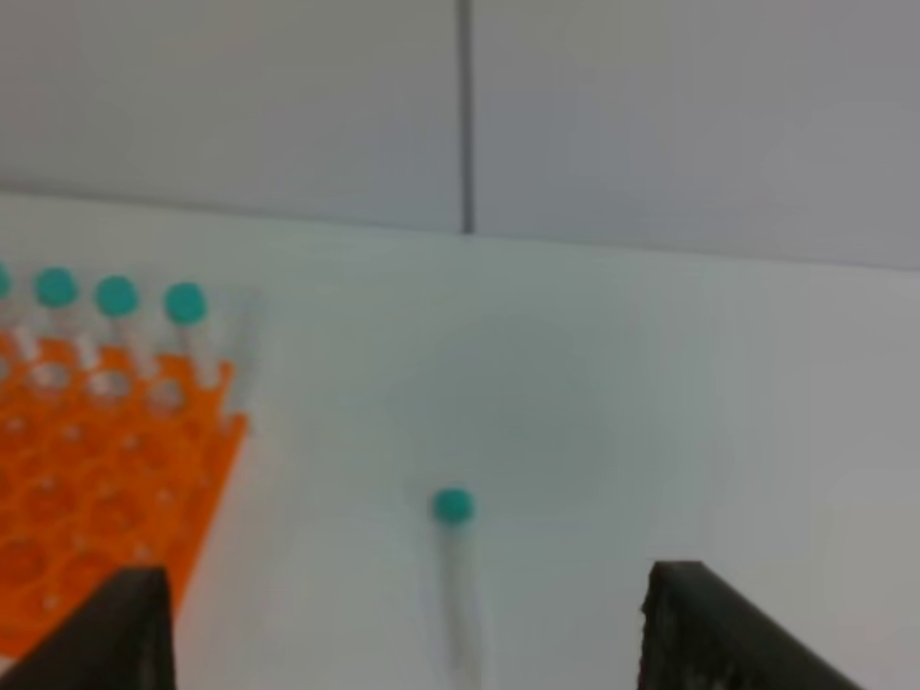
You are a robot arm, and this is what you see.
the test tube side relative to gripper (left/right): Right.
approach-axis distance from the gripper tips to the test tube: 34.7 cm.
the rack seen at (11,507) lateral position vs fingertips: Left by 17.9 cm.
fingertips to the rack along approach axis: 34.9 cm.
